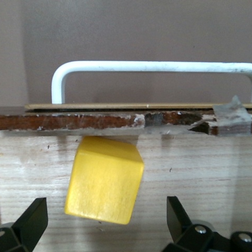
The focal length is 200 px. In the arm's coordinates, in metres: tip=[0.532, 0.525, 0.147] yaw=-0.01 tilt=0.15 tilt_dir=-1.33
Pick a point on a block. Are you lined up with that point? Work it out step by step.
Block: at (104, 179)
Going straight down, the gripper lands at: (107, 200)
Error right in the image ~ 0.000 m
Error up in the image ~ 0.029 m
Image right, in the arm's axes = (cos(yaw), sin(yaw)) = (cos(-0.01), sin(-0.01)) = (1.000, -0.010)
Image up, in the arm's axes = (-sin(yaw), cos(yaw)) = (0.010, 1.000)
Move = error right * image right + error up * image up = 0.000 * (1.000, -0.010) + 0.029 * (0.010, 1.000) = (0.000, 0.029) m
New position = tip + move = (0.532, 0.525) + (0.000, 0.029) = (0.532, 0.554) m
Length of the move = sqrt(0.000**2 + 0.029**2) = 0.029 m
Lined up (within 0.02 m)? 0.029 >= 0.02, so no
